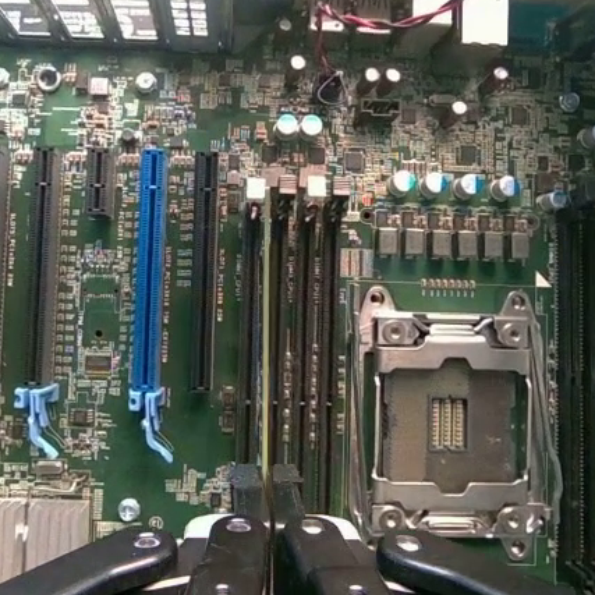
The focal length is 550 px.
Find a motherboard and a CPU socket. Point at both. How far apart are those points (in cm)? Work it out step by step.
Motherboard: pixel (151, 271), depth ≈ 20.5 cm
CPU socket: pixel (457, 461), depth ≈ 21.0 cm
Difference in the image plane ≈ 13.8 cm
Depth difference = 21.0 - 20.5 = 0.5 cm
Total distance = √(difference in the image plane² + depth difference²) = √(13.8² + 0.5²) = 13.8 cm
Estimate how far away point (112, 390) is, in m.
0.210
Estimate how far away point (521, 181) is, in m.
0.220
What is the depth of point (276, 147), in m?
0.218
